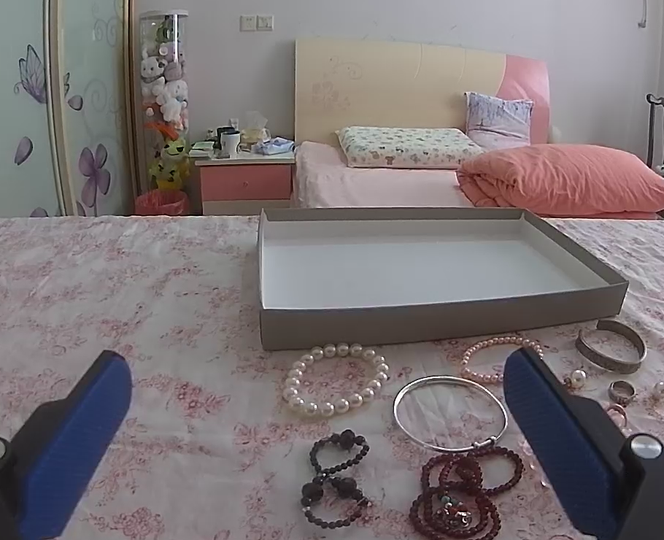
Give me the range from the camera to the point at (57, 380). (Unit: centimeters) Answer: 26 cm
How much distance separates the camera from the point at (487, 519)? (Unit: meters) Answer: 0.19 m
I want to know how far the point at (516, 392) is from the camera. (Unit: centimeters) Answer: 11 cm
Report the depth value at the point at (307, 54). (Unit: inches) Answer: 81 in
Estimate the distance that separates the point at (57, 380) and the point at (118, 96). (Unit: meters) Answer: 2.10 m
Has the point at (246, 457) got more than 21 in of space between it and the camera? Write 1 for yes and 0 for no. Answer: 0
